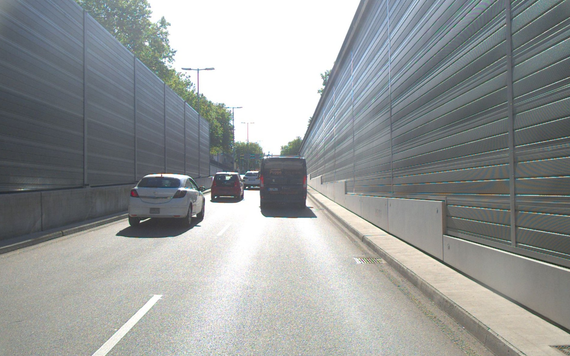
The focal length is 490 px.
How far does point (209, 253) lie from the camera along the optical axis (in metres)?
9.36

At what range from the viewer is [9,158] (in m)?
10.3

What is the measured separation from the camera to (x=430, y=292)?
254 inches

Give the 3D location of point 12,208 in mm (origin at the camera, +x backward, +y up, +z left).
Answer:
(-10128, -597, 5619)

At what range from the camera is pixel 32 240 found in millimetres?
9943

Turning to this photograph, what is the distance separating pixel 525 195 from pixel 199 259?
548cm

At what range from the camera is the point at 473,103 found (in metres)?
6.61

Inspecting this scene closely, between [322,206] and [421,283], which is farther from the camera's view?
[322,206]

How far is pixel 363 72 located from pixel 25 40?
30.8 feet

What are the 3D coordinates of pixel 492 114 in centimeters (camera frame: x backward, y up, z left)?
(-605, 75, -257)

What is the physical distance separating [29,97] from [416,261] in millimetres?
9201

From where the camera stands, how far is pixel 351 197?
18062 mm

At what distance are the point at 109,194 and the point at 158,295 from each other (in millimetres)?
10369

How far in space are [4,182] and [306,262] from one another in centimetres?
651

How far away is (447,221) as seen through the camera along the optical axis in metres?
7.73

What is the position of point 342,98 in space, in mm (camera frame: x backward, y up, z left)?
(-20682, 3225, -2423)

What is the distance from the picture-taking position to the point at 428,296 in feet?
20.2

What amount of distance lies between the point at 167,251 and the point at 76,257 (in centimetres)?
166

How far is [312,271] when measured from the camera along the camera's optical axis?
785cm

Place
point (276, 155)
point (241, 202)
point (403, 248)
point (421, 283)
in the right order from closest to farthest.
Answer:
point (421, 283), point (403, 248), point (276, 155), point (241, 202)

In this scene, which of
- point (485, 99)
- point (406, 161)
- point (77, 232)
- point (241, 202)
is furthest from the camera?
point (241, 202)

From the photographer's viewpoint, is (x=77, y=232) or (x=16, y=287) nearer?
(x=16, y=287)

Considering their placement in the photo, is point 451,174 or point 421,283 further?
point 451,174
